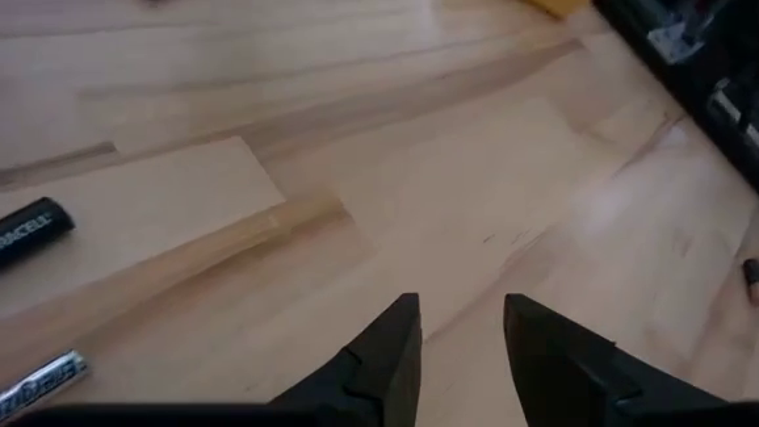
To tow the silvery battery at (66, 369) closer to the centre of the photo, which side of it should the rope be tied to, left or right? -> right
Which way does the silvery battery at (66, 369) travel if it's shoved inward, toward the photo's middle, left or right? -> right
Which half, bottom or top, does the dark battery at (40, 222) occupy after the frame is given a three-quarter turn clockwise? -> bottom
